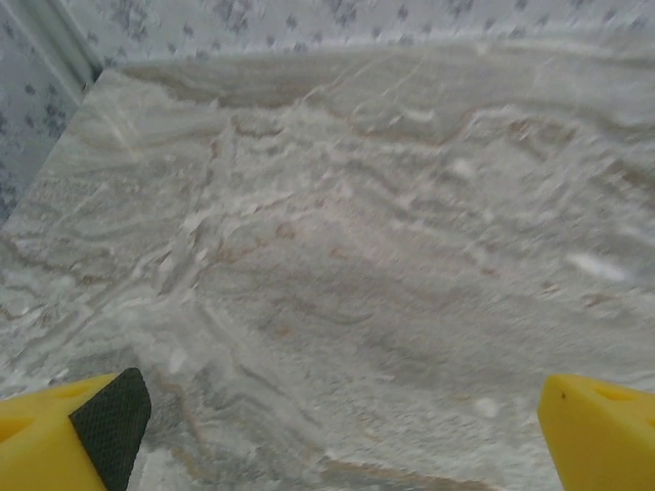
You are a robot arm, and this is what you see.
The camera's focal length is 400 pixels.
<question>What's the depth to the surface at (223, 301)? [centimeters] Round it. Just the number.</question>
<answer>26</answer>
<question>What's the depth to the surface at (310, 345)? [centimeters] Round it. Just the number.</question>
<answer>24</answer>
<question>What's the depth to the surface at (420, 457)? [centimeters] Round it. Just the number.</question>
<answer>20</answer>
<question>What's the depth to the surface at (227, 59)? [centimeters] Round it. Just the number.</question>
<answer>42</answer>
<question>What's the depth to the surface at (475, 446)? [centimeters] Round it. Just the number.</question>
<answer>20</answer>
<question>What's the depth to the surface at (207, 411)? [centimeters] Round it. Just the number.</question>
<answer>22</answer>
